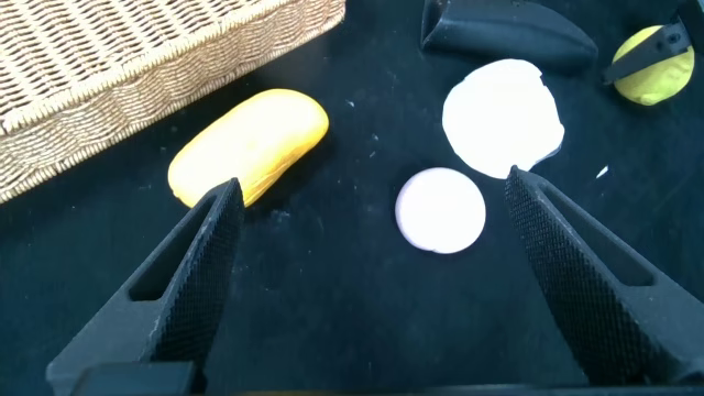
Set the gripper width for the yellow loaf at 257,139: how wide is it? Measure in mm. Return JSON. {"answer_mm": 56}
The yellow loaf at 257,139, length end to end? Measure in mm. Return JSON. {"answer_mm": 112}
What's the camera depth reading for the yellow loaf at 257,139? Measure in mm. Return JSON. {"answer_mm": 237}
